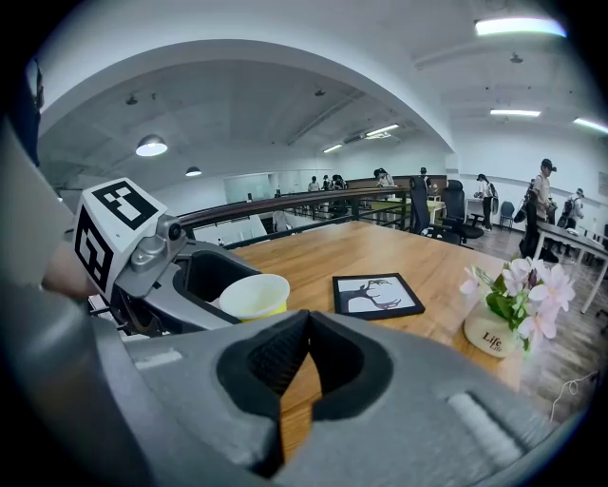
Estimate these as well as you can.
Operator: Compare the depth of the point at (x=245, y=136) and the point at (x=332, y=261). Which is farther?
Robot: The point at (x=245, y=136)
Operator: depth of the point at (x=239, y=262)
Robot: Roughly 18 cm
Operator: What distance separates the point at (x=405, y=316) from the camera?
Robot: Roughly 26 cm
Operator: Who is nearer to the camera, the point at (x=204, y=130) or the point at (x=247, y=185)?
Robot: The point at (x=204, y=130)
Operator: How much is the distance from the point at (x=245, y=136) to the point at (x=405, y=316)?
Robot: Roughly 606 cm
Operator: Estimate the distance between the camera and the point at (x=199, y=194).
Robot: Roughly 431 cm
